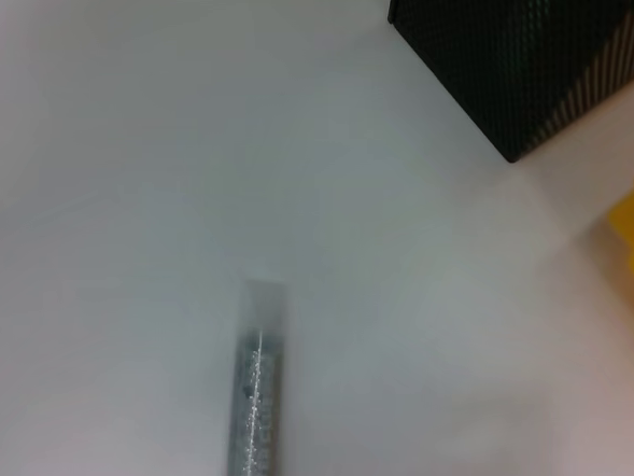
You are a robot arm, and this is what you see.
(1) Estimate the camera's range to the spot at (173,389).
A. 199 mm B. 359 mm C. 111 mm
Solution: A. 199 mm
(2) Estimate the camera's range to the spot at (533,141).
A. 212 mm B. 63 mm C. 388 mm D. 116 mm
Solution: A. 212 mm
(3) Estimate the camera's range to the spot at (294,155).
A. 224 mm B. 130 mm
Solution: A. 224 mm
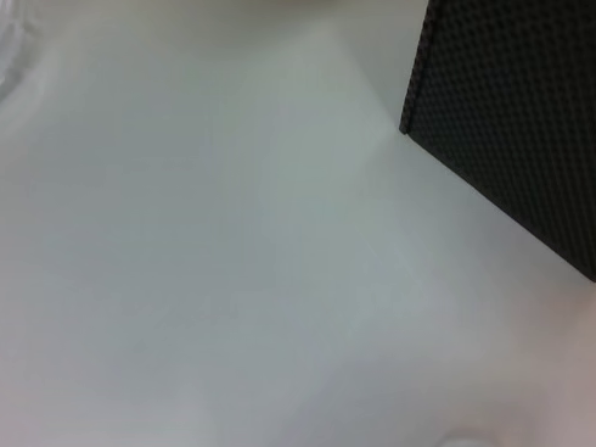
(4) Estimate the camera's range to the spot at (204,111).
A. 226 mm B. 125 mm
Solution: A. 226 mm
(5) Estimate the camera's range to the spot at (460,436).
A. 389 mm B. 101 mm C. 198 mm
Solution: C. 198 mm
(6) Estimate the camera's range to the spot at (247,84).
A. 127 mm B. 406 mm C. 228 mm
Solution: C. 228 mm
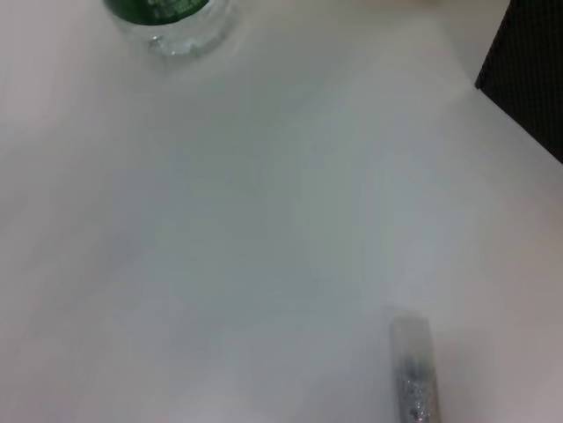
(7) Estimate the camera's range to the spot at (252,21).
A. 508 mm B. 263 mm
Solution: B. 263 mm
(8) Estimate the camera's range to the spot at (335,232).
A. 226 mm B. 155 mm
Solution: A. 226 mm
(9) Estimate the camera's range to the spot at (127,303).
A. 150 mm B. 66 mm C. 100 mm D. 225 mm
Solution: D. 225 mm
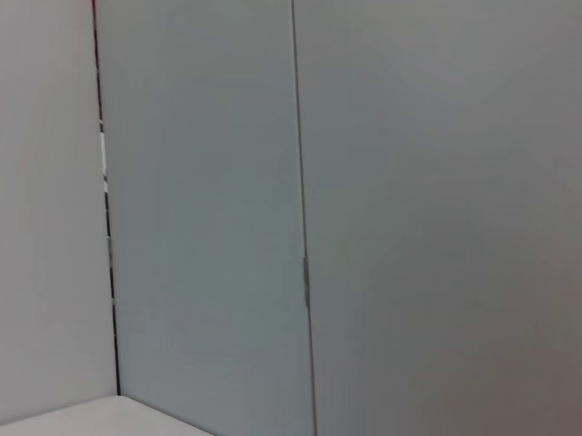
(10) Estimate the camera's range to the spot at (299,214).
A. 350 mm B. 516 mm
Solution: B. 516 mm
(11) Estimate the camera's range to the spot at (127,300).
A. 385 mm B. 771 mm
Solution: B. 771 mm
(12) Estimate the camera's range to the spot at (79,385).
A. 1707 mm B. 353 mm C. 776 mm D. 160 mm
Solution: C. 776 mm
